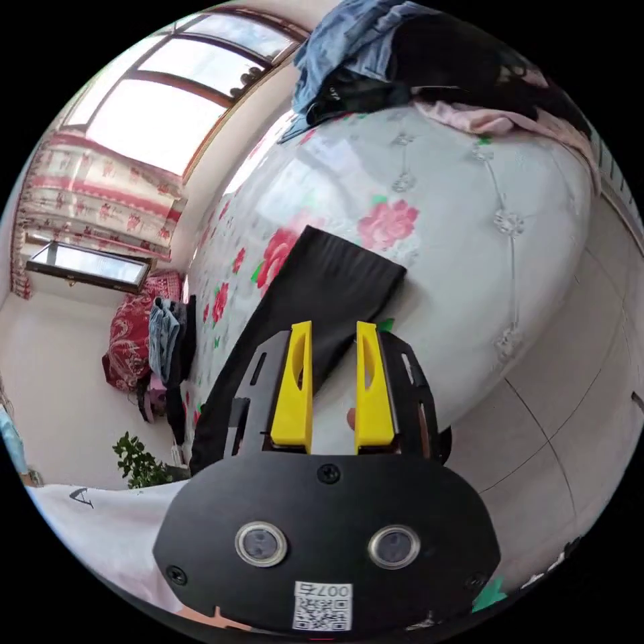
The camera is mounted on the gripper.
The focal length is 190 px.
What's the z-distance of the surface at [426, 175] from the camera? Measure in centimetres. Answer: 17 cm or so.
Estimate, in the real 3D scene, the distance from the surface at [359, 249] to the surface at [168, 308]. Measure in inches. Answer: The distance is about 34 in.
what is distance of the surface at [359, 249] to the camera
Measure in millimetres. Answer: Maybe 214 mm.
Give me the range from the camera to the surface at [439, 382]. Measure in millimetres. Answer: 140 mm, roughly.
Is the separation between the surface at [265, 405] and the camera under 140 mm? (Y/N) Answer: Y
